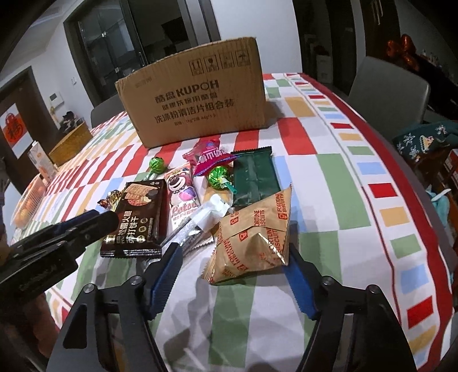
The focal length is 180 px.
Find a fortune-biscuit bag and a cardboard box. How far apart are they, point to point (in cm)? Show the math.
Fortune-biscuit bag: pixel (252, 237), depth ≈ 10.5 cm
Cardboard box: pixel (197, 100), depth ≈ 23.3 cm
Difference in the image plane ≈ 18.1 cm
Depth difference = 23.3 - 10.5 = 12.8 cm
Straight-line distance = √(difference in the image plane² + depth difference²) = √(18.1² + 12.8²) = 22.2 cm
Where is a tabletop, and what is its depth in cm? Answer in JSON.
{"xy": [338, 183], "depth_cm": 17.1}
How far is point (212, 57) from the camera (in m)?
0.18
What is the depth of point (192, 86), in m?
0.21
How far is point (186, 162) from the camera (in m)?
0.24
